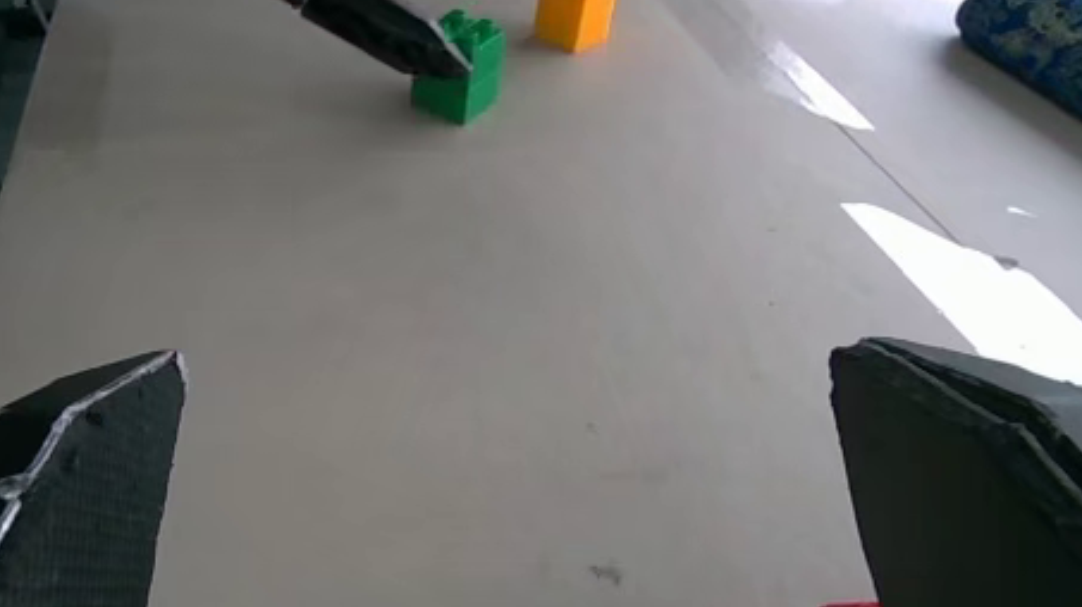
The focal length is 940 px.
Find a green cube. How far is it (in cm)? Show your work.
Location: (457, 99)
Endpoints: (442, 116), (486, 21)
Span in the image = sqrt((486 - 442)**2 + (116 - 21)**2) = 105 px
True span ~ 4.7 cm
Distance from the camera = focal length * true span / span in the image = 940 * 4.7 / 105 = 42.1 cm
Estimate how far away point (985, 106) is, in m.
0.509
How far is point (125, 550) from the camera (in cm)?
8.4
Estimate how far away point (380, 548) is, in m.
0.247
